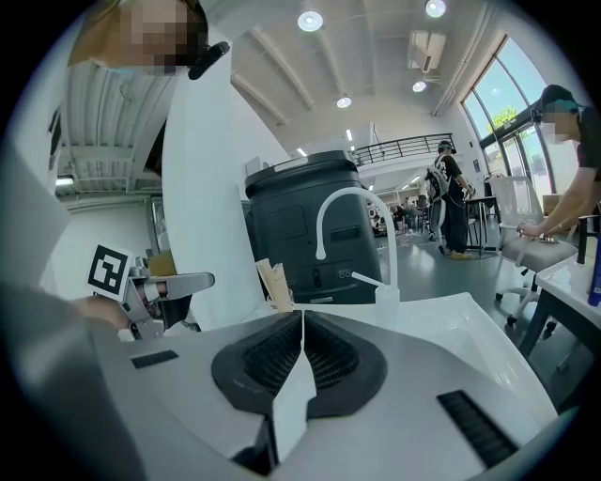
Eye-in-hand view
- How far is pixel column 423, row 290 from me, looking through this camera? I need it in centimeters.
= 132.5
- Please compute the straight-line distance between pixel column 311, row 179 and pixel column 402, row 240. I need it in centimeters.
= 348.1
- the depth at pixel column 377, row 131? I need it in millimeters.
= 4048
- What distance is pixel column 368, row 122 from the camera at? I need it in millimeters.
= 3927
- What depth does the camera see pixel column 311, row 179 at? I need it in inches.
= 21.1
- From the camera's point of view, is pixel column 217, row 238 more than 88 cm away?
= No.
